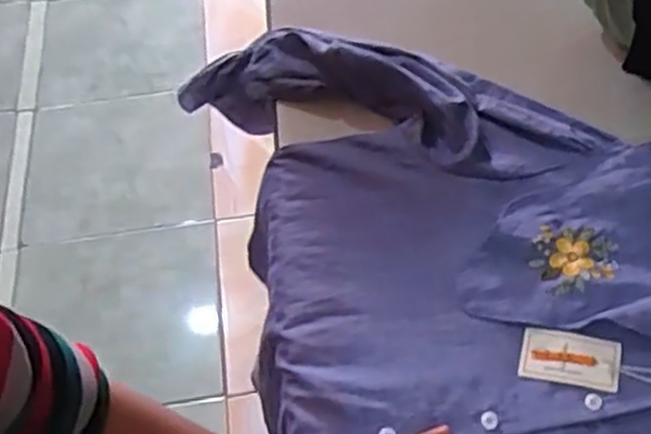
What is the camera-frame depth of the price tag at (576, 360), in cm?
62.2
